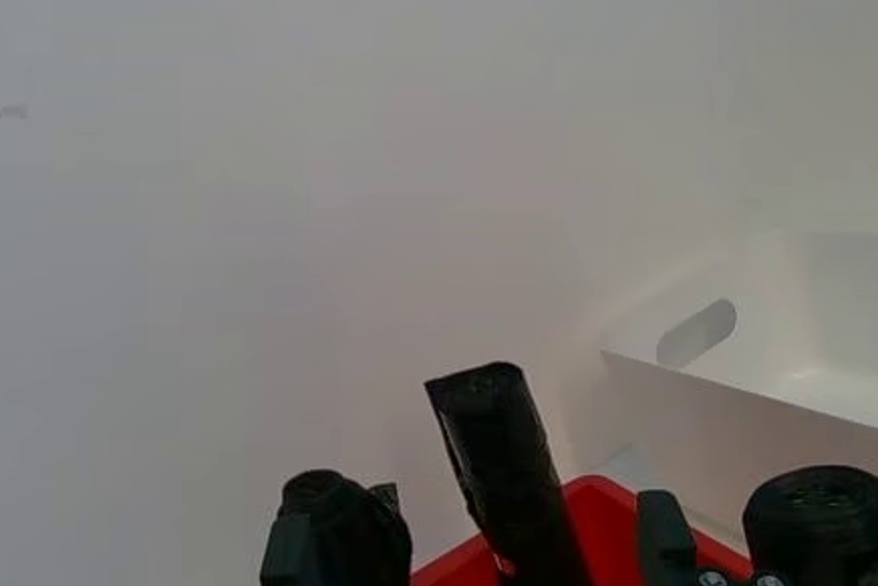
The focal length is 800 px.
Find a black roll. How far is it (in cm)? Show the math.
Position in the image: (486, 409)
Edges: (481, 533), (565, 505)
Size in pixels = sqrt((565 - 481)^2 + (533 - 505)^2) = 89 px
Real size: about 4.4 cm
Depth = focal length * real size / size in pixels = 800 * 4.4 / 89 = 39.6 cm
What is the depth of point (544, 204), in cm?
53.1
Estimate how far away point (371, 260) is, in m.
0.48
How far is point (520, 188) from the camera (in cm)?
52.1
